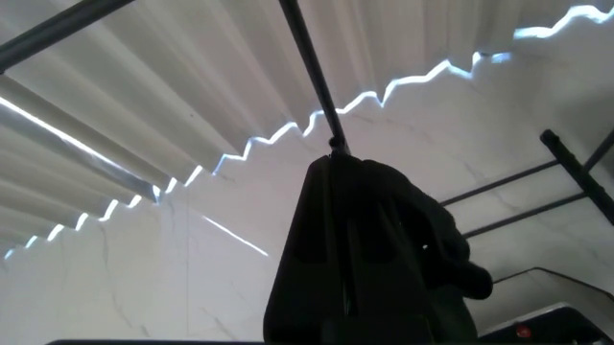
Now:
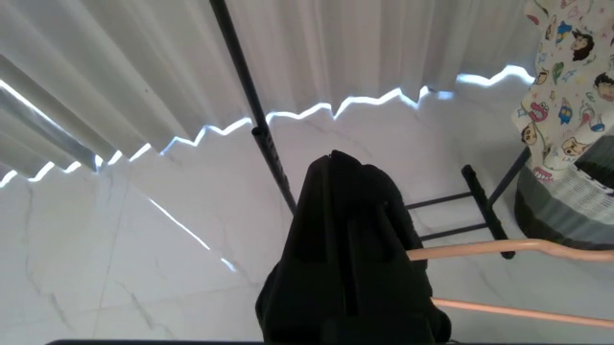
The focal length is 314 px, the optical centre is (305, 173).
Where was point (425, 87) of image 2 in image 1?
[477, 53]
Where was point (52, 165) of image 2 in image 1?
[116, 202]
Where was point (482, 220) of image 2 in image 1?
[578, 190]
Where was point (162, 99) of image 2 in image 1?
[207, 120]
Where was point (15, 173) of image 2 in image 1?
[87, 216]
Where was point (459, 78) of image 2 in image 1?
[516, 34]
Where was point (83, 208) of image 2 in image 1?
[152, 239]
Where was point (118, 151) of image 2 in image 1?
[173, 179]
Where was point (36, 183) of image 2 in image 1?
[106, 222]
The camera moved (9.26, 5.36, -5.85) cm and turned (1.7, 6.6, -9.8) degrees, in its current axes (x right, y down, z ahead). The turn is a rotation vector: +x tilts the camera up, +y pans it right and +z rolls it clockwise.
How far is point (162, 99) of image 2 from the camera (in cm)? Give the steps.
Same point in image 1: (207, 120)
Lens distortion: small
Corrected for the turn = (207, 120) rotated by (-1.7, -6.6, 9.8) degrees = (177, 108)
Disparity in x = 177 - 162 = 15 px
Pixels from centre = 177 - 305 = -128 px
Depth = (focal length * move right - pixels from centre * move ahead) / disparity = (314 * 9.26 - (-128) * (-5.85)) / 15 = (2907.64 - 748.8) / 15 = 2158.84 / 15 = 143.9 cm
